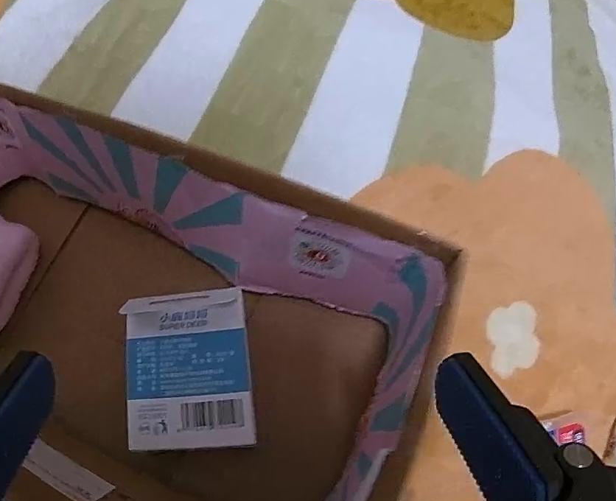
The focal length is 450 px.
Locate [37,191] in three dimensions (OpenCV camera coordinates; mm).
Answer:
(-180, -38, 262)

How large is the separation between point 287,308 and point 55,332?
135 millimetres

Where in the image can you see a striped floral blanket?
[315,94]

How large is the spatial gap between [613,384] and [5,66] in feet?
1.637

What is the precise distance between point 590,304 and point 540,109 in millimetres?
168

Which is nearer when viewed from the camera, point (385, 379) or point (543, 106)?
point (385, 379)

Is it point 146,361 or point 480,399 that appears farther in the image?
point 146,361

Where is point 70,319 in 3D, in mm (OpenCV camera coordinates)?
(-136, 42, 233)

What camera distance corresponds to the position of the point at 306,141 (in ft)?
0.987

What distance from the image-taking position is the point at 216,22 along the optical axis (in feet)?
1.080

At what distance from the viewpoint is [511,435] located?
3.19 inches

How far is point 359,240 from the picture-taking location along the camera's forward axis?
0.188 metres

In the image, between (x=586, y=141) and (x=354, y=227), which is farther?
(x=586, y=141)

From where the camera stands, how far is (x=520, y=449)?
0.252 feet

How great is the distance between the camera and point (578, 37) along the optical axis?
0.386 metres

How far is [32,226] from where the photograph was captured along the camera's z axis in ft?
0.829

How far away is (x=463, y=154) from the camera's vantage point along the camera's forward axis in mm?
308

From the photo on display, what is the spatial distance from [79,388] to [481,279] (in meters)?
0.248
